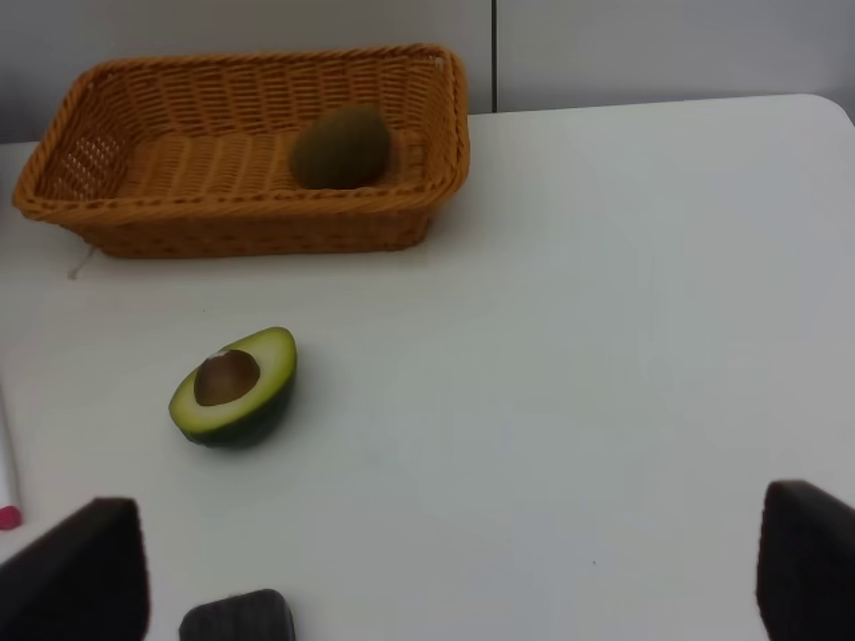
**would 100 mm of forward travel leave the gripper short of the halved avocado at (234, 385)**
yes

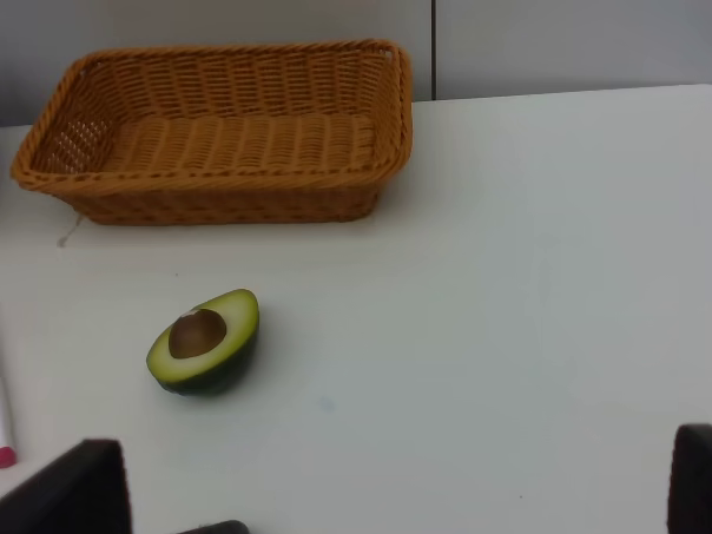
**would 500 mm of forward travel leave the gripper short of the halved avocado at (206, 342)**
no

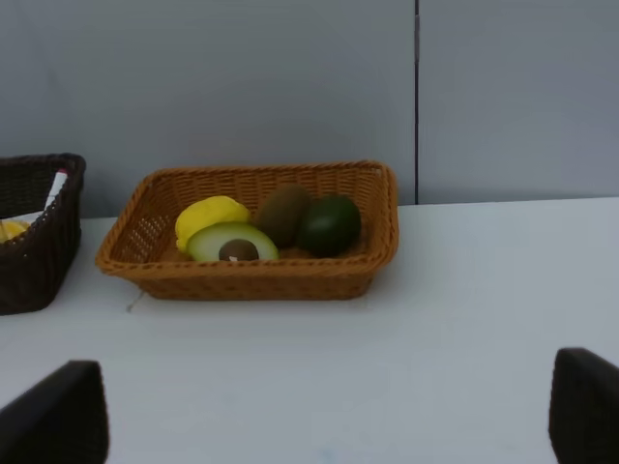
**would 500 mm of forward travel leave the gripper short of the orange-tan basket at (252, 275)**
no

